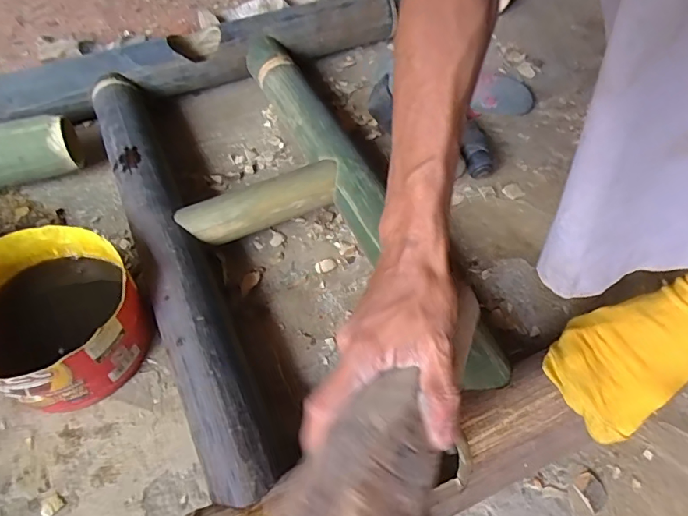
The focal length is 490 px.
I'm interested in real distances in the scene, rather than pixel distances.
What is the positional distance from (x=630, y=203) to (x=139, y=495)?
1.441 feet

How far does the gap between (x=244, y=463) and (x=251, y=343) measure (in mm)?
147

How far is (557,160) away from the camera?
2.136ft

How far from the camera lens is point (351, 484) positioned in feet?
0.832

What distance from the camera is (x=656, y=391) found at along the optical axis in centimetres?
38.7

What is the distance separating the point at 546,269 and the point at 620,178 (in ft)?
0.283

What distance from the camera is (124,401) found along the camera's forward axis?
475 mm

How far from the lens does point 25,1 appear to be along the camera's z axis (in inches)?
34.16

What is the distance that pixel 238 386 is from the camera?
42.3cm

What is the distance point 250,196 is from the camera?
531 mm

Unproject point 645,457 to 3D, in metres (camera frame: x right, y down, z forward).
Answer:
(0.277, 0.183, 0.457)

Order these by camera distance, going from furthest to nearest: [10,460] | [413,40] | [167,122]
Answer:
[167,122], [10,460], [413,40]

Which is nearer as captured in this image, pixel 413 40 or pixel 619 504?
pixel 413 40

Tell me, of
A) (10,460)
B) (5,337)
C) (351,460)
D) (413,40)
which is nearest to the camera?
(351,460)

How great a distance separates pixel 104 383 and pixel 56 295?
125 mm

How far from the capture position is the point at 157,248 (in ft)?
1.620

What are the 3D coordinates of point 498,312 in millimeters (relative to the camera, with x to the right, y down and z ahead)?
(168, 59, 534)

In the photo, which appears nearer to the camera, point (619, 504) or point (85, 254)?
point (619, 504)

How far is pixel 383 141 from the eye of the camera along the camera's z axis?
67.8 centimetres

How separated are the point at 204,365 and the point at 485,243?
350 millimetres

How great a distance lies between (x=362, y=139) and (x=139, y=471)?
47.0 cm

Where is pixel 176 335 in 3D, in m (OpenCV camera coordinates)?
(-0.150, 0.069, 0.442)

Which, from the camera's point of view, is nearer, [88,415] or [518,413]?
[518,413]
